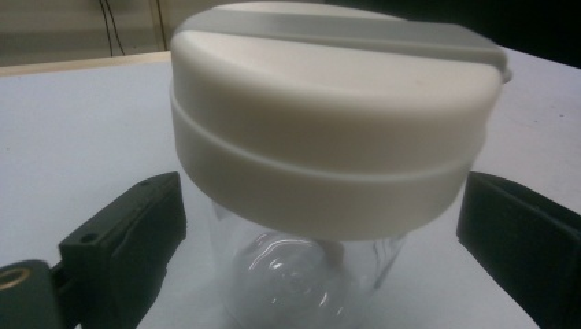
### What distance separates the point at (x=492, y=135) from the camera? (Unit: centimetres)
28.5cm.

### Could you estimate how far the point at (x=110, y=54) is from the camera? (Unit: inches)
49.0in.

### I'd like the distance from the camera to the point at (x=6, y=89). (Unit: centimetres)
27.3cm.

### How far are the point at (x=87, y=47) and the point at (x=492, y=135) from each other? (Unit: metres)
1.421m.

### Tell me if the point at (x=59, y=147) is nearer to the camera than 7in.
No.

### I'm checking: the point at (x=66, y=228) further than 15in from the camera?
No.

